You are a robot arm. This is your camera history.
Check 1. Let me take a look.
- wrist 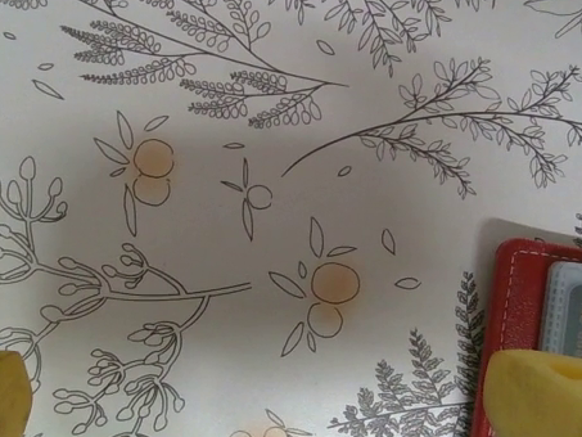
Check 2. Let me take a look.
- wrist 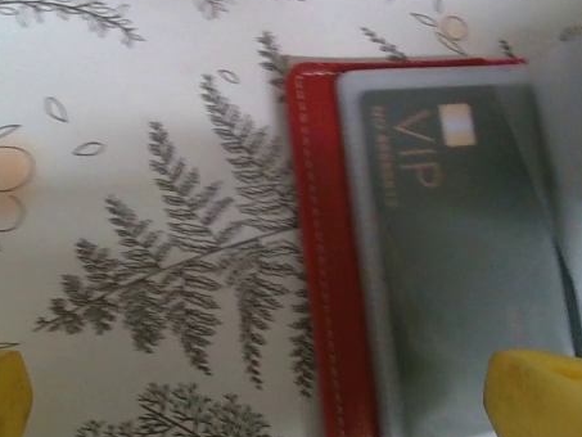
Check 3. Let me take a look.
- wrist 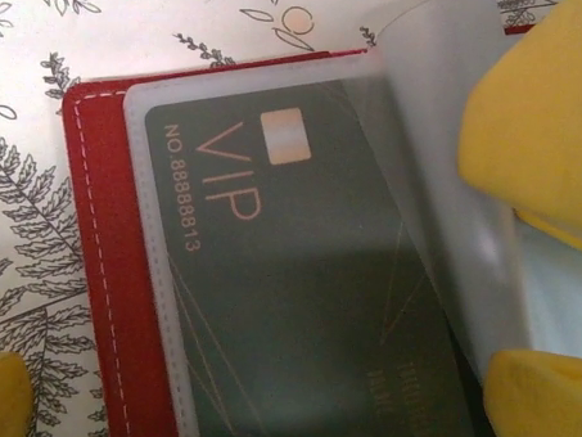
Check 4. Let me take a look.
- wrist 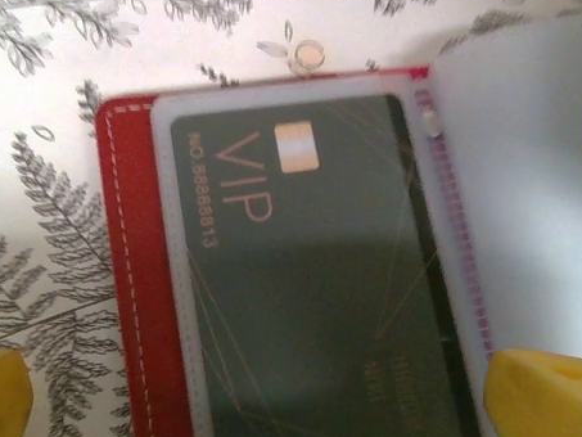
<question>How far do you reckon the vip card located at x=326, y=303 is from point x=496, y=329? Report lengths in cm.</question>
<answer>3.7 cm</answer>
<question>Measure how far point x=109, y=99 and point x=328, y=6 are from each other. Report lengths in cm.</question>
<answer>6.2 cm</answer>
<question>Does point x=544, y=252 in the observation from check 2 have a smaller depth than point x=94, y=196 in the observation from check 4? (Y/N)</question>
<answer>N</answer>
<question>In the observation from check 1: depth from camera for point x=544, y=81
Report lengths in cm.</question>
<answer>14.0 cm</answer>
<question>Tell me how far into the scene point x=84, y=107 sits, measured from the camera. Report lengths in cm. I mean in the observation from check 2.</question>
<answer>11.7 cm</answer>
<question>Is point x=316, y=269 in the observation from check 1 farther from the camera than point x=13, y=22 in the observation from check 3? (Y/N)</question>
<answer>Y</answer>
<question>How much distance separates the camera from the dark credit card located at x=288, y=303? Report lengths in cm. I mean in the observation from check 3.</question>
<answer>9.6 cm</answer>
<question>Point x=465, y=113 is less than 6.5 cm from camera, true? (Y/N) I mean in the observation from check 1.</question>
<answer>N</answer>
